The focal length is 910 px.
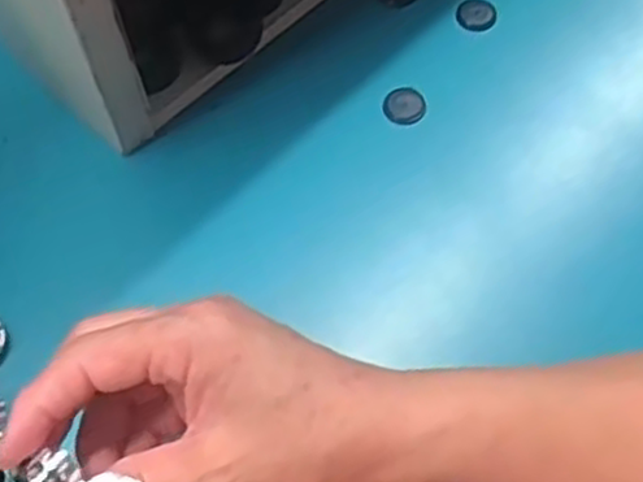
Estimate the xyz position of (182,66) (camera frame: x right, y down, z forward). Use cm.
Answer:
(-7.3, -9.1, 47.3)

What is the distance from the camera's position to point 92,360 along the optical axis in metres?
0.296

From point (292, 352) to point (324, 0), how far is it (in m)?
0.271

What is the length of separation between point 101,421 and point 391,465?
10.8 cm

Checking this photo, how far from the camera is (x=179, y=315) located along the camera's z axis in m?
0.301

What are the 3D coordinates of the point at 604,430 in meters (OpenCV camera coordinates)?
(0.097, 0.065, 0.315)

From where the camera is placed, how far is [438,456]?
306 mm

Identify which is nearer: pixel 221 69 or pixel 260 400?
pixel 260 400

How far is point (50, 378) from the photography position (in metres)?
0.295

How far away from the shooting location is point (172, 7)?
487 millimetres

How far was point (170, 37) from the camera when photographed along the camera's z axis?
1.571ft

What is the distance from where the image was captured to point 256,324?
30.4 cm

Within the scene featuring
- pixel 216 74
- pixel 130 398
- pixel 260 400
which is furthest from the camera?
pixel 216 74

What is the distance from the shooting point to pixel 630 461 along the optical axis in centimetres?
31.7

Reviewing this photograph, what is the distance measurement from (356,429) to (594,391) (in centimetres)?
8.6

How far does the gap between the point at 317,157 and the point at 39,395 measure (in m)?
0.250

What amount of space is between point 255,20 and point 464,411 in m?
0.258

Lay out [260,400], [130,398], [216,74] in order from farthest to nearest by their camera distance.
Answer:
[216,74] > [130,398] > [260,400]

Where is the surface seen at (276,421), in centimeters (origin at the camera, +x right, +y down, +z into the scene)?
(-1.5, 5.8, 29.3)

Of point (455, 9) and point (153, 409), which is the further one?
point (455, 9)

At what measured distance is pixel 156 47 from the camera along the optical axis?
1.561 ft
